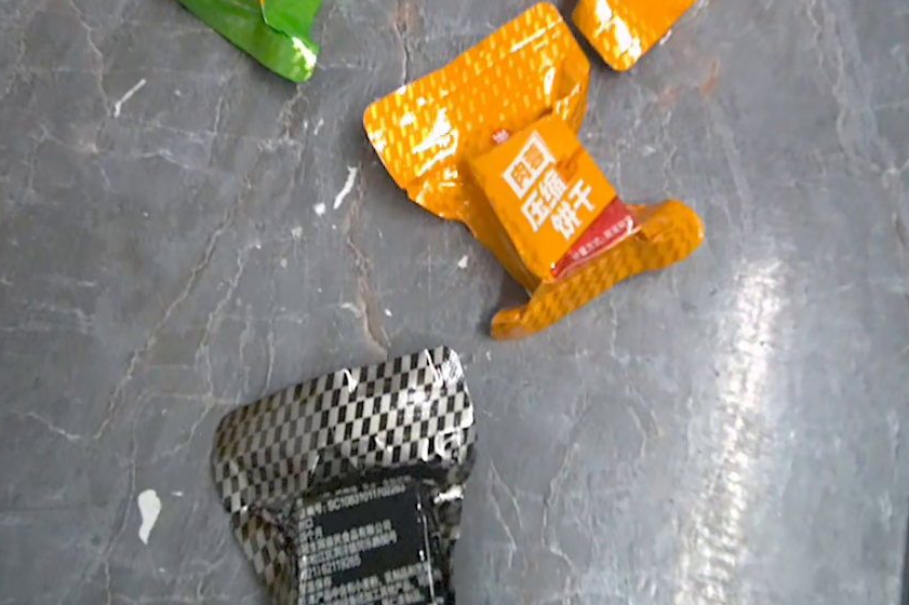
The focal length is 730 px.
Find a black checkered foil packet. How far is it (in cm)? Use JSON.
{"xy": [347, 455], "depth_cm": 17.9}
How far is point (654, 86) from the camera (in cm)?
23.6
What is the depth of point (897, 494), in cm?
19.6
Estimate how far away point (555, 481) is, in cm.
19.3
